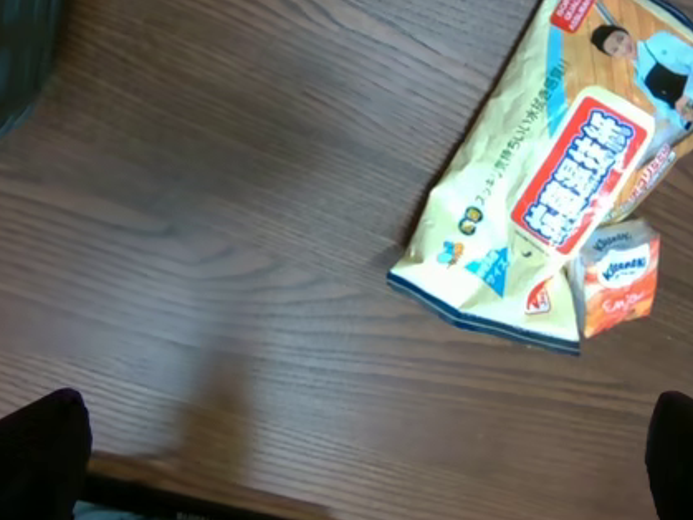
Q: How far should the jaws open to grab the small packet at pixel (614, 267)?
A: around 0.054 m
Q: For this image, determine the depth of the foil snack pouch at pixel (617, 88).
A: around 0.321 m
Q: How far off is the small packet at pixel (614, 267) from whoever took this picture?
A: around 0.343 m
